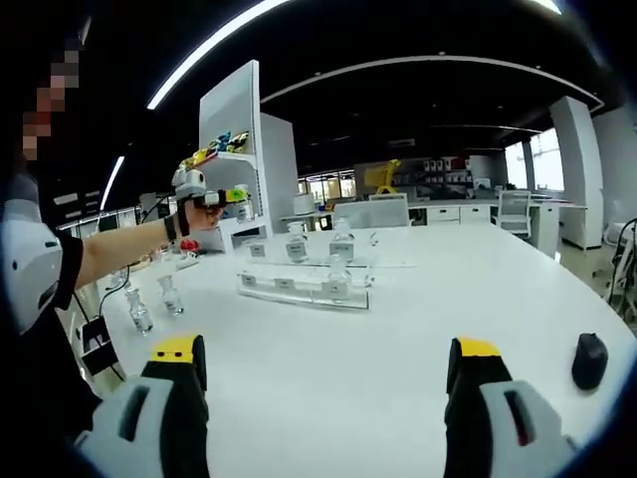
Input: Depth to the spot at pixel (x=372, y=231), please. Measure in centimeters. Reply in plain English.
Output: I'd say 111.5 centimeters.
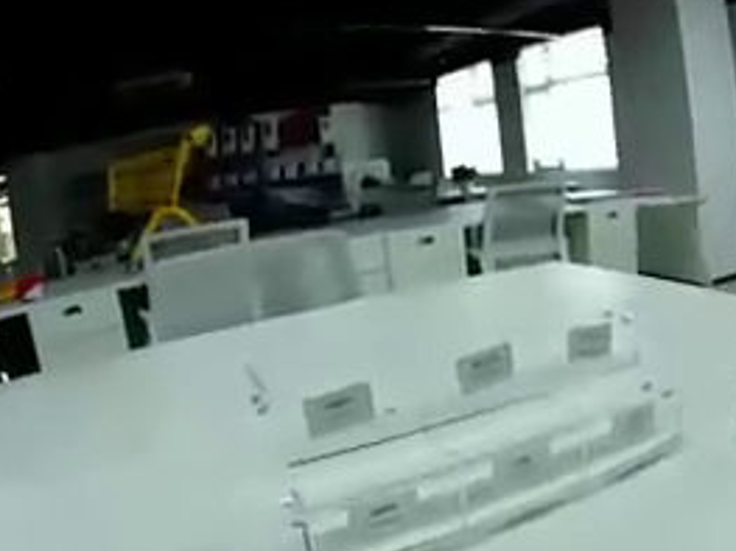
Input: Depth to the spot at pixel (x=664, y=99), please. Measure in centimeters. Reply in plain English.
Output: I'd say 400.6 centimeters.
